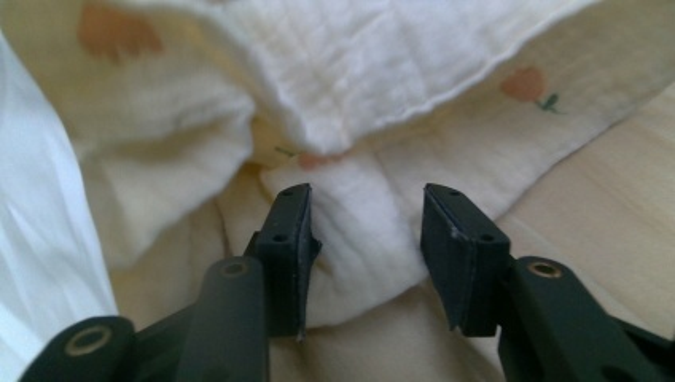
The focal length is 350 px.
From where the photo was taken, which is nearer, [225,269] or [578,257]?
[225,269]

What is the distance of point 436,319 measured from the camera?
10.3 centimetres

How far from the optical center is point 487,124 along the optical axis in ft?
0.350

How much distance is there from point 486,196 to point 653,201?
0.060 metres

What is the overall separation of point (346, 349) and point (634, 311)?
0.082 metres

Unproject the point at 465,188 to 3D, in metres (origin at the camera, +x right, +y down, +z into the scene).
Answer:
(0.036, -0.001, 0.098)

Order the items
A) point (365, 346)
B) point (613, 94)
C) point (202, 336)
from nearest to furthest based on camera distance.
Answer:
1. point (202, 336)
2. point (365, 346)
3. point (613, 94)

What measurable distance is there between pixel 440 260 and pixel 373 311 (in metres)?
0.024

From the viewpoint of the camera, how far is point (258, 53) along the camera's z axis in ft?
0.283

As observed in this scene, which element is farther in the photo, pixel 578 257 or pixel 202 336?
pixel 578 257

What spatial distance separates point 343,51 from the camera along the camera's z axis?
8.4 centimetres

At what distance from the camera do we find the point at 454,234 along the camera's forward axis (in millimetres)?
72

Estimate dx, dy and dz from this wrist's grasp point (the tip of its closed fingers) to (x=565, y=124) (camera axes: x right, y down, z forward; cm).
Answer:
(7.2, -3.0, 0.9)

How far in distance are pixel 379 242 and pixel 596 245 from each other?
0.070m

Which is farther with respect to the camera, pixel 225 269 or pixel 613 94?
pixel 613 94

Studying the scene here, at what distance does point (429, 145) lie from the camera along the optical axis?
10.7 centimetres

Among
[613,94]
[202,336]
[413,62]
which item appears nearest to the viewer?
[202,336]

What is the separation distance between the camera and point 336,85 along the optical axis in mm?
85

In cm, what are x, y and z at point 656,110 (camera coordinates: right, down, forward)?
(11.8, -3.0, 12.7)

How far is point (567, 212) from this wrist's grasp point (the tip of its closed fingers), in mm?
67

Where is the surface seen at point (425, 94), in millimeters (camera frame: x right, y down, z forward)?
(21, -23, 82)

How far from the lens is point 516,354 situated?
0.207 feet

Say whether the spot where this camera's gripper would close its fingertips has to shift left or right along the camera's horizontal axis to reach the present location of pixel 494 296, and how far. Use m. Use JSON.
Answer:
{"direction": "right", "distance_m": 0.023}

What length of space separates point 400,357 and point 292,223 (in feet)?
0.180

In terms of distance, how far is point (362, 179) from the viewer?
101 mm

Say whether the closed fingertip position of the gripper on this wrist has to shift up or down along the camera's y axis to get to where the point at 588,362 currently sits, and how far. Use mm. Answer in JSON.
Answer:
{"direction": "down", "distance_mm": 17}

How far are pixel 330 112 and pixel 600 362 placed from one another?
0.069 m
